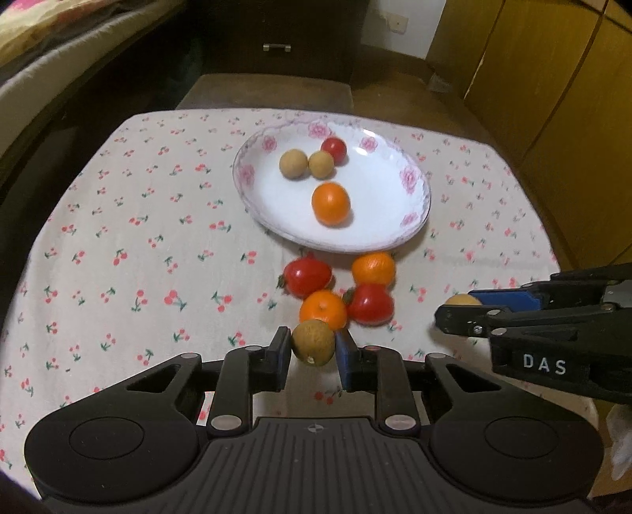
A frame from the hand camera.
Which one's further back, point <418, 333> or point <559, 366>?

Point <418, 333>.

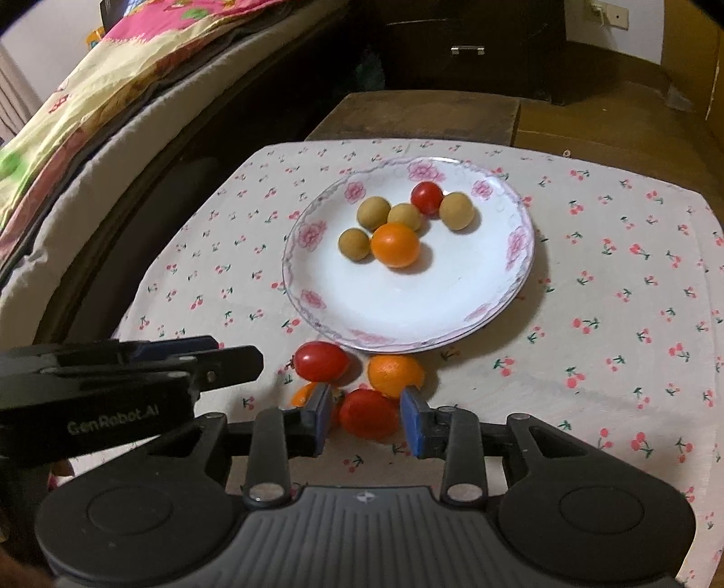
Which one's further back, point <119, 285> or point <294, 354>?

Point <119, 285>.

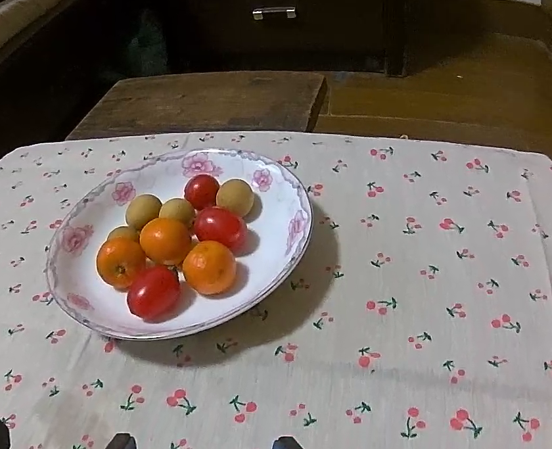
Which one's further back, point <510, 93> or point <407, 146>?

Point <510, 93>.

